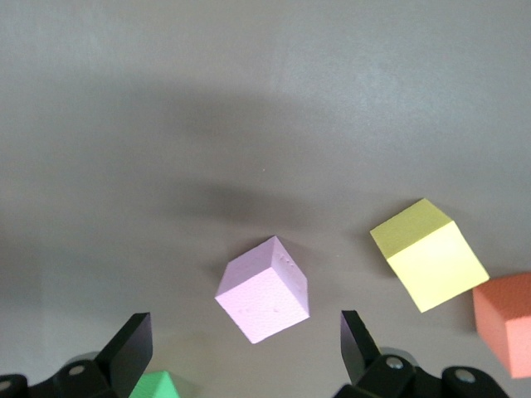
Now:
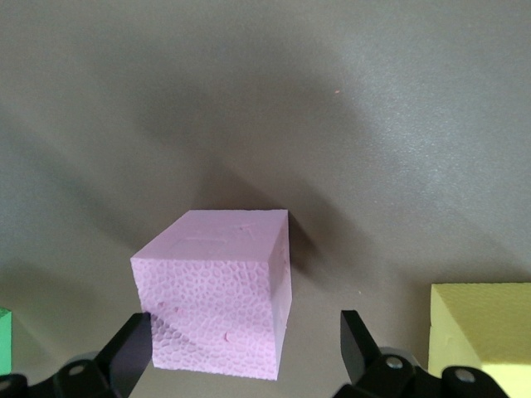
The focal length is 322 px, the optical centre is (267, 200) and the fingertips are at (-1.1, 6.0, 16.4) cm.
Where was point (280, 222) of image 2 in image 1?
[273, 245]
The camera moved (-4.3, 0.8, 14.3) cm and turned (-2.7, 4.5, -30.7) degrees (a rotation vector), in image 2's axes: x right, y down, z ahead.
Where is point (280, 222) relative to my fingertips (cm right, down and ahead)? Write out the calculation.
Match in image 1: (273, 245)
Lens distortion: small
Corrected for the turn = (273, 245) rotated by (2.7, -4.5, 30.7) degrees = (229, 221)
Shift in x = 229 - 280 = -51 px
Pixels from centre = 229 - 267 = -38 px
Depth = (focal length * move right - pixels from centre * move ahead) / shift = (322 * (-4.3) - (-38) * 14.3) / (-51) = (-1384.6 - (-543.4)) / (-51) = -841.2 / (-51) = 16.5 cm
Right of the camera = (x - centre x) * depth / focal length = (280 - 267) * 16.5 / 322 = 0.7 cm
Down from the camera = (y - centre y) * depth / focal length = (222 - 200) * 16.5 / 322 = 1.1 cm
From the fingertips = (right, down, depth) - fingertips = (0.7, 1.1, 16.5) - (-1.1, 6.0, 16.4) = (1.8, -4.9, 0.1) cm
Is that point where the fingertips would close? no
